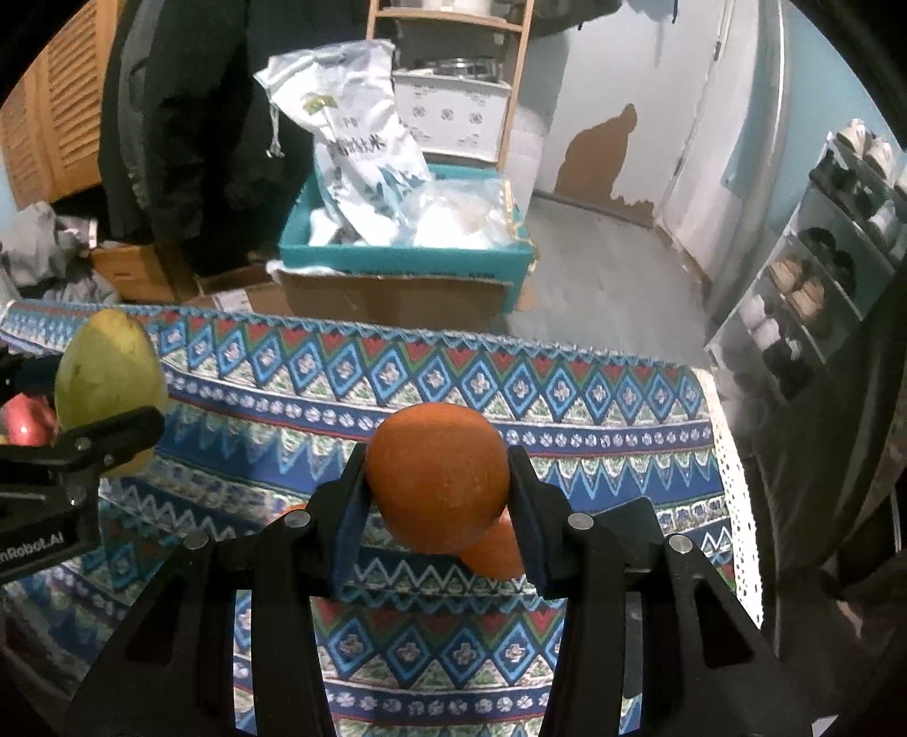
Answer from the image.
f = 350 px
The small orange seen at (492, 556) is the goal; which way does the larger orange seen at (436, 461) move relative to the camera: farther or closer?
Farther.
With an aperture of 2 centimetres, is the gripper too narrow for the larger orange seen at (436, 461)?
Yep.
